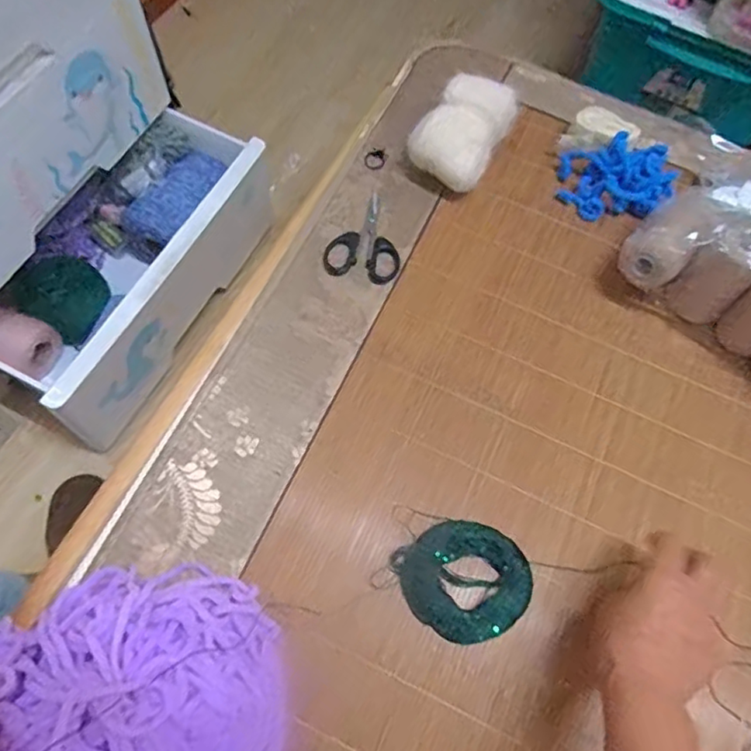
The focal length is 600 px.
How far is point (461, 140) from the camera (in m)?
0.615
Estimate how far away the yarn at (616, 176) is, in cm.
66.5
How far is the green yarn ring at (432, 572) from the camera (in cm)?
49.2
